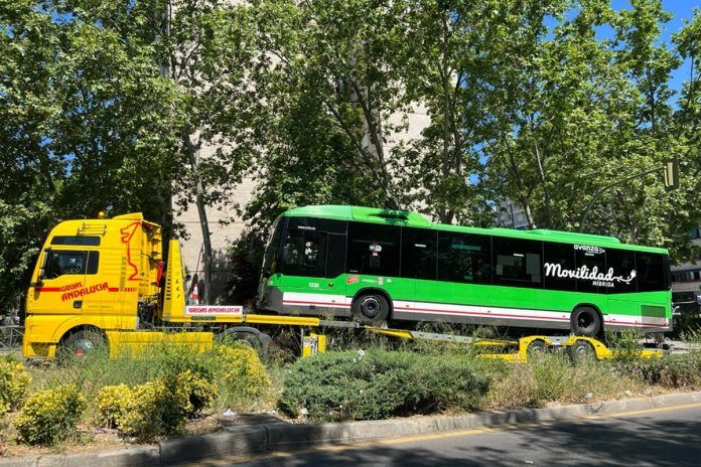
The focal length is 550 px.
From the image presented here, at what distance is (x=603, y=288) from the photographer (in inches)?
622

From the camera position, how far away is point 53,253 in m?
12.3

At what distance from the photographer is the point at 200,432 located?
5797mm

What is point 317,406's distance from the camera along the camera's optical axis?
21.2 ft

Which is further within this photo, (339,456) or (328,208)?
(328,208)

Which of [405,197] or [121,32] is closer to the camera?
[121,32]

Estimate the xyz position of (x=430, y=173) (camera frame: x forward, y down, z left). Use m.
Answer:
(23.09, -2.54, -3.39)

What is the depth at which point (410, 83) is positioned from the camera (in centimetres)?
1892

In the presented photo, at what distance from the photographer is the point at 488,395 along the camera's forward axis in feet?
25.2

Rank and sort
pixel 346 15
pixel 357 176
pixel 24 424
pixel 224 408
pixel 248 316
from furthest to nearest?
pixel 357 176 → pixel 346 15 → pixel 248 316 → pixel 224 408 → pixel 24 424

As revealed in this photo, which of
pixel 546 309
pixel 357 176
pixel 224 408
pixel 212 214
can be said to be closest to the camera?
pixel 224 408

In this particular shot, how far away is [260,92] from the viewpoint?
20.5 meters

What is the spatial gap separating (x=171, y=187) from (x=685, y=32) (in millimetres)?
22784

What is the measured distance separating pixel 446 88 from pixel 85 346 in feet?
43.3

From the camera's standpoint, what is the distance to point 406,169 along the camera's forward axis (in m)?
24.5

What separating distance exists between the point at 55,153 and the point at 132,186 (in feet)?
8.93

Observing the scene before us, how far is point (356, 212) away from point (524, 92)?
29.2ft

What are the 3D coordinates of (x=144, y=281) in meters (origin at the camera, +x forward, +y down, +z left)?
(12.91, 1.13, 4.87)

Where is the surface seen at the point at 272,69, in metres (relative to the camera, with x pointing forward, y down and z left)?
(21.66, -6.50, 3.10)

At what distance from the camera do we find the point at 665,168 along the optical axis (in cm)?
1781

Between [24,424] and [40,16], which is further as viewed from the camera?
[40,16]

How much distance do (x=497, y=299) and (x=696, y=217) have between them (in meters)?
15.4

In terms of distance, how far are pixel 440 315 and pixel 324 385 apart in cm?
776
